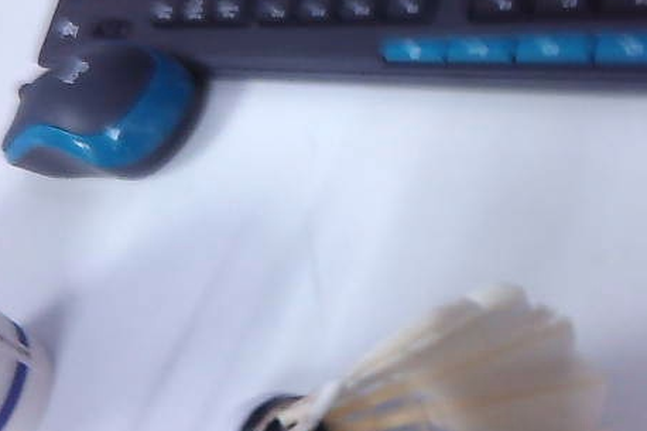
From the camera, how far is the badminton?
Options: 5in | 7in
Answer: 5in
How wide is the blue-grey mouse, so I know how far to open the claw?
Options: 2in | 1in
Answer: 2in
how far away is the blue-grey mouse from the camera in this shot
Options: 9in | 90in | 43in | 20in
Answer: 9in
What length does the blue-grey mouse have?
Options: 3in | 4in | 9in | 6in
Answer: 3in
